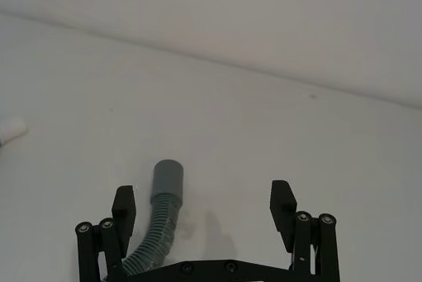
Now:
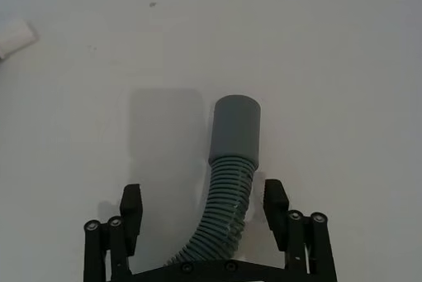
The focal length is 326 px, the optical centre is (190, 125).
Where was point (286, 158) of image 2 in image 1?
[202, 198]
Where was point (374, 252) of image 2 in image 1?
[258, 250]
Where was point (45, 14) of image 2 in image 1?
[33, 116]
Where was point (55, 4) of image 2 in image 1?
[41, 109]
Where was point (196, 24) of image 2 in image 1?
[141, 121]
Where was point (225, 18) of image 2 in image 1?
[160, 118]
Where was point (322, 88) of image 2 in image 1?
[223, 157]
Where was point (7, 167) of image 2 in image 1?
[6, 214]
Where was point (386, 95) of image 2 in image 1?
[262, 160]
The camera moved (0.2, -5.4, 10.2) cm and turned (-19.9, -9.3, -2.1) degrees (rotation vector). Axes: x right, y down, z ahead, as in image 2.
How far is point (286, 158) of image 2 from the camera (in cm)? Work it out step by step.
Same point in image 1: (202, 198)
Lens distortion: small
Corrected for the turn = (202, 198) rotated by (19.9, 9.3, 2.1) degrees = (255, 85)
Disparity in y = 85 - 158 = -73 px
Pixels from centre = 85 - 125 = -40 px
Depth = (focal length * move down - pixels from centre * move ahead) / disparity = (326 * (-5.4) - (-40) * 10.2) / (-73) = (-1760.4 - (-408)) / (-73) = -1352.4 / (-73) = 18.5 cm
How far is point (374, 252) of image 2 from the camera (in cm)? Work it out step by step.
Same point in image 1: (258, 250)
Lens distortion: small
Corrected for the turn = (258, 250) rotated by (19.9, 9.3, 2.1) degrees = (307, 137)
Disparity in y = 137 - 252 = -115 px
Pixels from centre = 137 - 125 = 12 px
Depth = (focal length * move down - pixels from centre * move ahead) / disparity = (326 * (-5.4) - 12 * 10.2) / (-115) = (-1760.4 - 122.4) / (-115) = -1882.8 / (-115) = 16.4 cm
